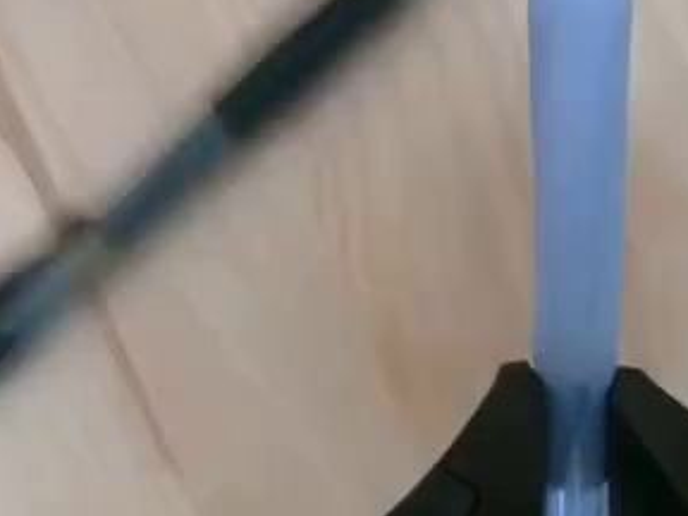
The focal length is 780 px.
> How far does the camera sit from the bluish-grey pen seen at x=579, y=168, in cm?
8.3 centimeters.
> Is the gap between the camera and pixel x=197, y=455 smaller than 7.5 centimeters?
No.
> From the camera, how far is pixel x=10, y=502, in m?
0.174 meters.
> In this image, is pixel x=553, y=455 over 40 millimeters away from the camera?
Yes.
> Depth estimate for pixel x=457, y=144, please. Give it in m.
0.143 meters.
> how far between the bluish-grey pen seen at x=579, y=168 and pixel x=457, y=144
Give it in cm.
6.2 centimeters.
